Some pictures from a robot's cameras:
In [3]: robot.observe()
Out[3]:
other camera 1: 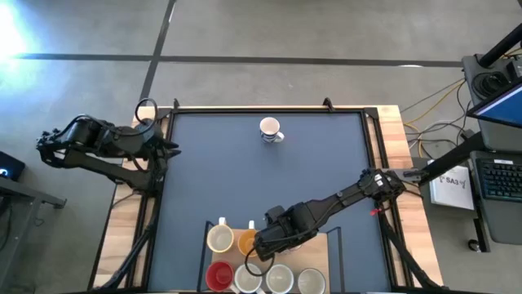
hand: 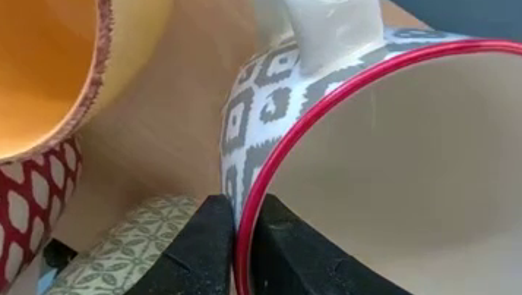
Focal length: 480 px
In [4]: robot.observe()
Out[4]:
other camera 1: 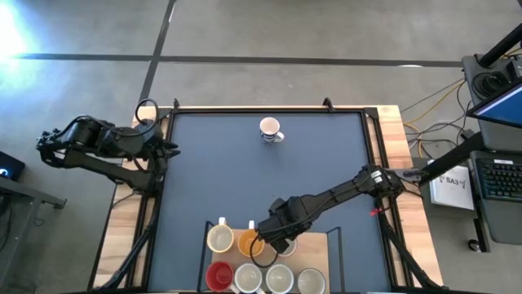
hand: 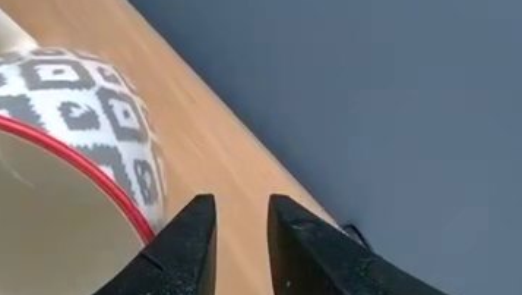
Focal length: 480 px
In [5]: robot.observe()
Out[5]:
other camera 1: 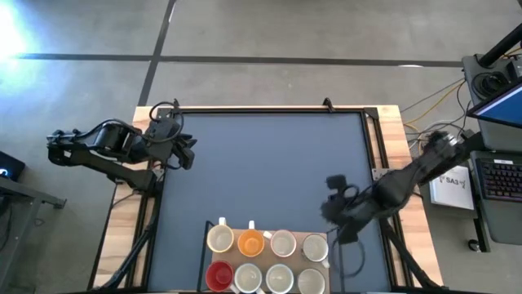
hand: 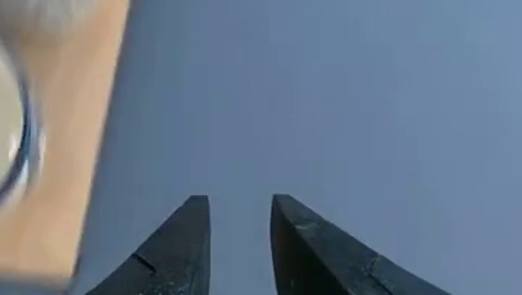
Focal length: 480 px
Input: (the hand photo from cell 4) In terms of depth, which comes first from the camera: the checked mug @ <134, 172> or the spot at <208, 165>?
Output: checked mug @ <134, 172>
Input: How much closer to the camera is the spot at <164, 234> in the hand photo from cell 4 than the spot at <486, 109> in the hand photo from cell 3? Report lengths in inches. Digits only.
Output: 1.8
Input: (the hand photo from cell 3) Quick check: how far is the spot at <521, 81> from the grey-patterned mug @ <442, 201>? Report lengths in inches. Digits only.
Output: 1.7
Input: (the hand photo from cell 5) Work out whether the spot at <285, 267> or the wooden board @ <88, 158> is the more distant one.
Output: wooden board @ <88, 158>
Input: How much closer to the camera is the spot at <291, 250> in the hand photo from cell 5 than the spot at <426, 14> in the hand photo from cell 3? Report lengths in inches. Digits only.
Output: 6.2
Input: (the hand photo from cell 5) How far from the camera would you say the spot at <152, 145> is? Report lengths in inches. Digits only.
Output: 12.6
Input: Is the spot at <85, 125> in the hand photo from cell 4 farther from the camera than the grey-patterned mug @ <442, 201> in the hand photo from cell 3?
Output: No.
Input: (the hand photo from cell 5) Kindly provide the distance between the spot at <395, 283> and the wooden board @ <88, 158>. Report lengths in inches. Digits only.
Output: 9.0
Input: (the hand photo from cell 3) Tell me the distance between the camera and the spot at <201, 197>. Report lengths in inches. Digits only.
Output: 9.7
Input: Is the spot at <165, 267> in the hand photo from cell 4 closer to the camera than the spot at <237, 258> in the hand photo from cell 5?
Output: Yes.
